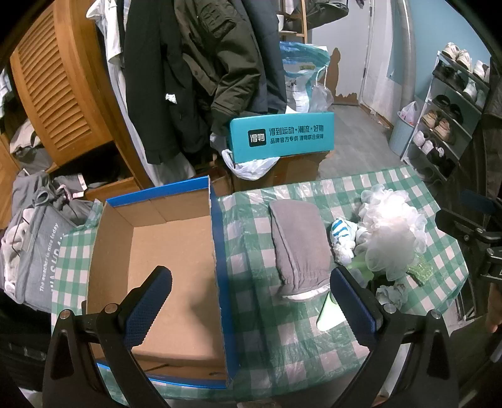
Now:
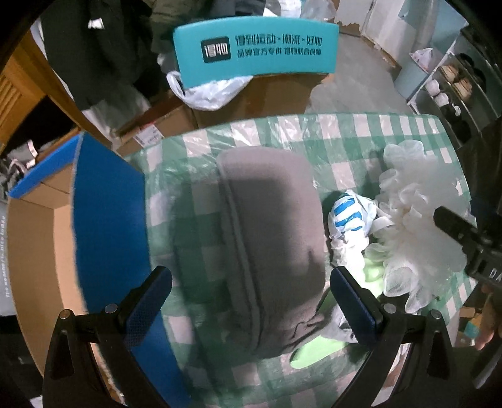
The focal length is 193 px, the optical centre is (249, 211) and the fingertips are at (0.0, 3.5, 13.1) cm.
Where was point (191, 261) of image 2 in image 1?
[255, 256]
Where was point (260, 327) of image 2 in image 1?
[298, 279]
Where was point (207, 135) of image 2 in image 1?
[261, 192]
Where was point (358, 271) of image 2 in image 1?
[351, 260]
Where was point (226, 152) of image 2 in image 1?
[273, 201]
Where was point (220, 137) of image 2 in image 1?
[268, 194]
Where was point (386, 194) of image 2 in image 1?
[362, 217]
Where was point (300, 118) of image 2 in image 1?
[311, 183]
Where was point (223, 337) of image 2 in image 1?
[273, 302]
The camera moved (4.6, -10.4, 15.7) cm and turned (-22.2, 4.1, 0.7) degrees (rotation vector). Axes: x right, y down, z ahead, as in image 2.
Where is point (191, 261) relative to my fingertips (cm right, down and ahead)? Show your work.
In image 1: (255, 256)
Lens distortion: small
Corrected for the turn = (255, 256) rotated by (22.2, -4.1, -0.7) degrees = (241, 180)
Parallax in y = 180 - 261 = -81 px
Pixels from centre = 180 - 211 = -31 px
Depth = (focal length * move down - pixels from centre * move ahead) / parallax = (193 * (-10.4) - (-31) * 15.7) / (-81) = (-2007.2 - (-486.7)) / (-81) = -1520.5 / (-81) = 18.8 cm
Right of the camera ~ -6.0 cm
Down from the camera ~ 5.2 cm
Offset = (right, down, depth) - fingertips = (-6.0, 5.2, 18.8) - (0.0, 3.5, 13.1) = (-6.0, 1.7, 5.7) cm
Between the fingers? no
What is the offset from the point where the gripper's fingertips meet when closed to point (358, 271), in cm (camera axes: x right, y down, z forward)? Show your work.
In image 1: (351, 260)
Lens distortion: noticeable, but triangulation still works here
Corrected for the turn = (351, 260) rotated by (22.2, -4.1, -0.7) degrees = (332, 183)
Parallax in y = 183 - 271 = -88 px
Pixels from centre = 183 - 211 = -28 px
Depth = (focal length * move down - pixels from centre * move ahead) / parallax = (193 * (-10.4) - (-28) * 15.7) / (-88) = (-2007.2 - (-439.6)) / (-88) = -1567.6 / (-88) = 17.8 cm
Right of the camera ~ 11.8 cm
Down from the camera ~ 6.6 cm
Offset = (right, down, depth) - fingertips = (11.8, 6.6, 17.8) - (0.0, 3.5, 13.1) = (11.8, 3.1, 4.7) cm
Between the fingers? no
